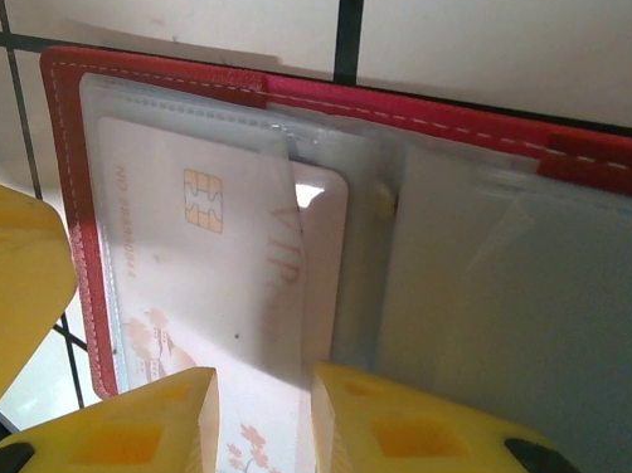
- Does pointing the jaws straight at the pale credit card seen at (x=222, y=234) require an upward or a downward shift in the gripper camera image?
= up
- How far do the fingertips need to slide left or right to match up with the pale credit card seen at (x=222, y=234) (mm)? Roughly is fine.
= left by 8
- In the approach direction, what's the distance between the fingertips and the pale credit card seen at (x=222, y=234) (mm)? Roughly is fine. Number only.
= 13
